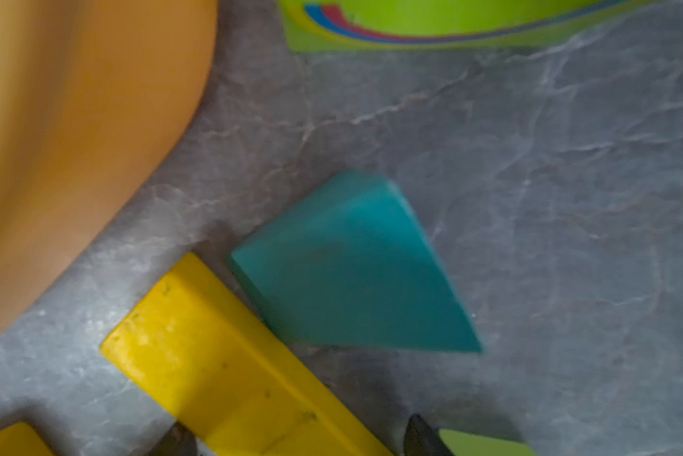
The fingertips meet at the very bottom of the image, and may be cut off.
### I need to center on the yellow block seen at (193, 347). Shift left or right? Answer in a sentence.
Compared with the jaws, the yellow block seen at (193, 347) is off to the left.

